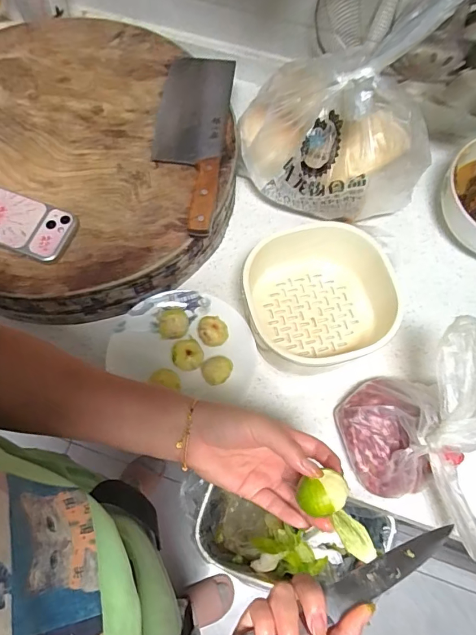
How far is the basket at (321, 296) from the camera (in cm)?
54.6
